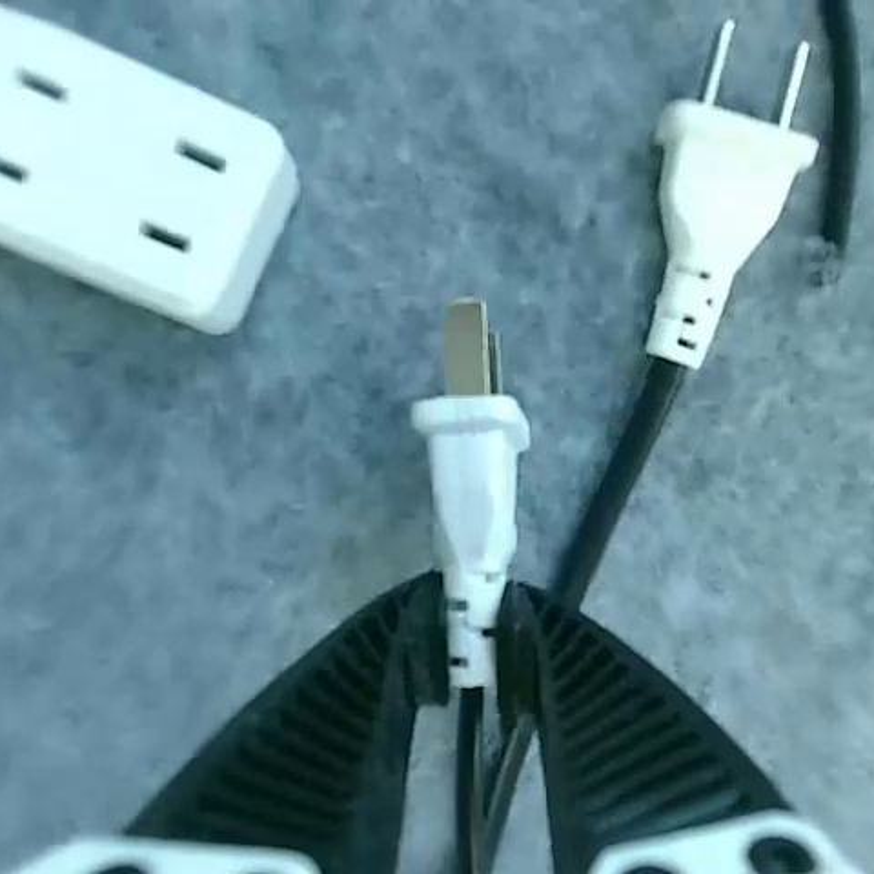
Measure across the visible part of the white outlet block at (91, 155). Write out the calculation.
True span ≈ 3.0 cm
Opposite edges: (42, 263), (134, 61)
Apparent span = √((134 - 42)² + (263 - 61)²) = 222 px
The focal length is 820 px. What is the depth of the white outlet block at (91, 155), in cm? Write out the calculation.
Distance = focal length · true span / apparent span = 820 · 3.0 / 222 = 11.1 cm
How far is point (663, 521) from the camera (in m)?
0.140
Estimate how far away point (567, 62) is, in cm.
13.3
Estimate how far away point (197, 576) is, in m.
0.132
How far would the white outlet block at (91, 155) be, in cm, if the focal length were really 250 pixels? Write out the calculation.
Distance = focal length · true span / apparent span = 250 · 3.0 / 222 = 3.4 cm
